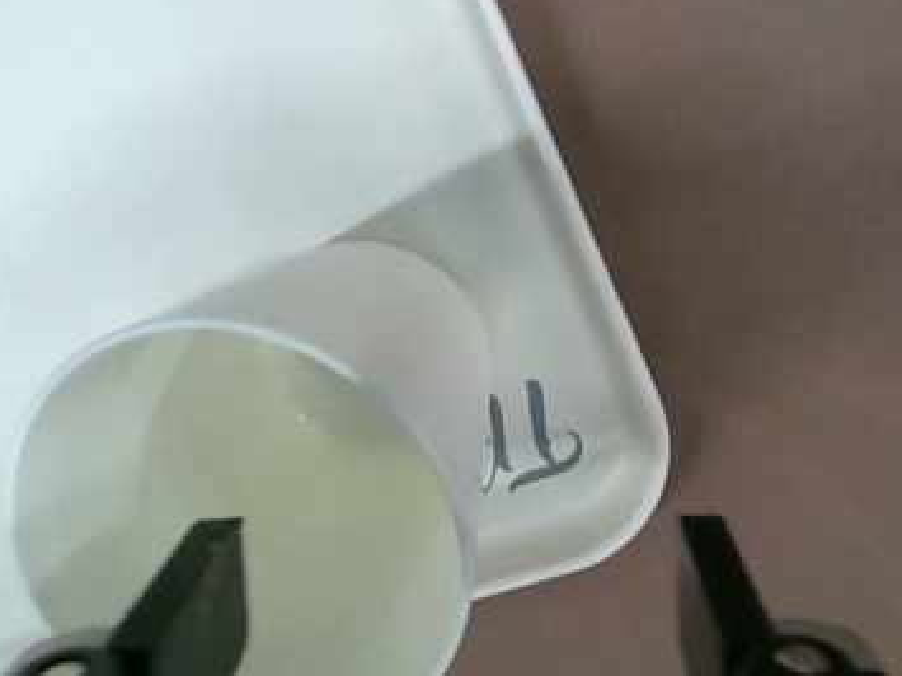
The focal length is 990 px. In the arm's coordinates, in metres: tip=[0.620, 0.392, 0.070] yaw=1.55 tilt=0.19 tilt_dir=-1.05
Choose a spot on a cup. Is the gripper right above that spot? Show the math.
Cup: pixel (306, 400)
Going straight down, the gripper lands at: (459, 552)
Error right in the picture: about -0.049 m
Error up in the picture: about -0.002 m
Picture right, in the arm's axes = (cos(yaw), sin(yaw)) = (cos(1.55), sin(1.55)) = (0.021, 1.000)
Picture up, in the arm's axes = (-sin(yaw), cos(yaw)) = (-1.000, 0.021)
Move = error right * picture right + error up * picture up = -0.049 * (0.021, 1.000) + (-0.002) * (-1.000, 0.021) = (0.001, -0.049) m
New position = tip + move = (0.620, 0.392) + (0.001, -0.049) = (0.621, 0.343) m
Length of the move = sqrt(0.001^2 + (-0.049)^2) = 0.049 m
Lined up (within 0.02 m)? 0.049 >= 0.02, so no
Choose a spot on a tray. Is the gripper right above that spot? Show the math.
Tray: pixel (102, 13)
Going straight down, the gripper lands at: (459, 552)
Error right in the picture: about -0.093 m
Error up in the picture: about 0.087 m
Picture right, in the arm's axes = (cos(yaw), sin(yaw)) = (cos(1.55), sin(1.55)) = (0.021, 1.000)
Picture up, in the arm's axes = (-sin(yaw), cos(yaw)) = (-1.000, 0.021)
Move = error right * picture right + error up * picture up = -0.093 * (0.021, 1.000) + 0.087 * (-1.000, 0.021) = (-0.089, -0.091) m
New position = tip + move = (0.620, 0.392) + (-0.089, -0.091) = (0.531, 0.301) m
Length of the move = sqrt((-0.089)^2 + (-0.091)^2) = 0.127 m
Lined up (within 0.02 m)? 0.127 >= 0.02, so no
